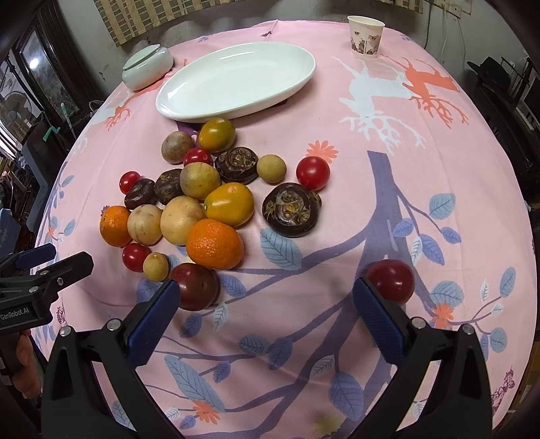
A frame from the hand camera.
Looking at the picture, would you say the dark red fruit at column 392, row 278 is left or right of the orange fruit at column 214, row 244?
right
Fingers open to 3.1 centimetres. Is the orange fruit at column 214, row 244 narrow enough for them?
no
